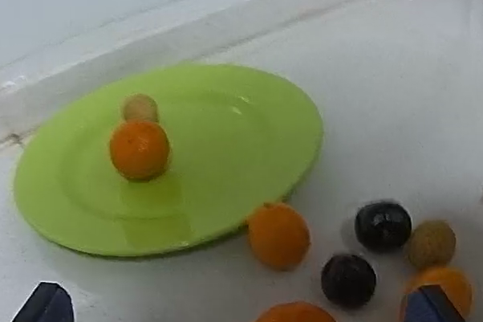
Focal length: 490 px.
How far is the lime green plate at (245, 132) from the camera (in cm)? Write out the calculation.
Actual size ≈ 21.1 cm
Edge pixels: (14, 198), (321, 121)
Size in the image = √((321 - 14)² + (198 - 121)²) = 317 px
Distance = focal length · actual size / size in the image = 490 · 21.1 / 317 = 32.6 cm
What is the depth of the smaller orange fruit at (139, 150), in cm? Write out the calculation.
Actual size ≈ 3.9 cm
Edge pixels: (139, 120), (139, 181)
Size in the image = 181 - 120 = 61 px
Distance = focal length · actual size / size in the image = 490 · 3.9 / 61 = 31.3 cm
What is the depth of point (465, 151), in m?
0.312
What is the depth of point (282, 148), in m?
0.319
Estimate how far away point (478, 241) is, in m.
0.247
